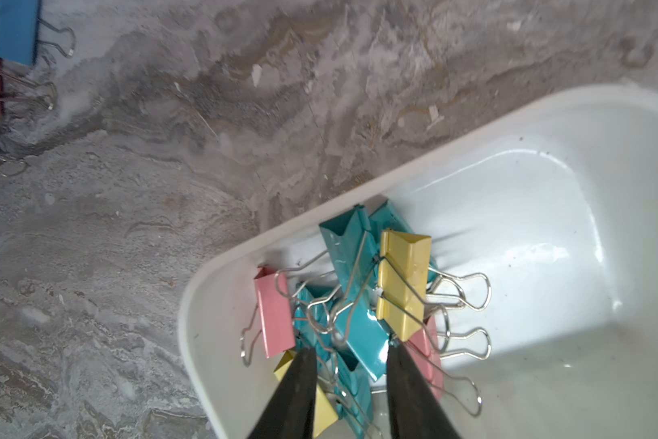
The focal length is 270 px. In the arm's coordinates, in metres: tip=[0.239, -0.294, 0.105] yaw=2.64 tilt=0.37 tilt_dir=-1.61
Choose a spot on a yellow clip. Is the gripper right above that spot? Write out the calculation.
Yellow clip: at (402, 281)
Where the gripper would land: (368, 285)
Offset right in the image ≈ 0.019 m
Offset up in the image ≈ 0.006 m
Image right, in the arm's axes = (cos(yaw), sin(yaw)) = (cos(2.64), sin(2.64)) = (-0.877, 0.481)
Image up, in the arm's axes = (-sin(yaw), cos(yaw)) = (-0.481, -0.877)
Move = offset right × image right + offset up × image up = 0.019 × (-0.877, 0.481) + 0.006 × (-0.481, -0.877) = (-0.020, 0.004) m
Goal = tip + move = (0.239, -0.294) + (-0.020, 0.004) = (0.219, -0.290) m
Distance to move = √((-0.020)² + 0.004²) = 0.02040 m
Lined up (within 0.02 m)? 0.02040 ≥ 0.02, so no
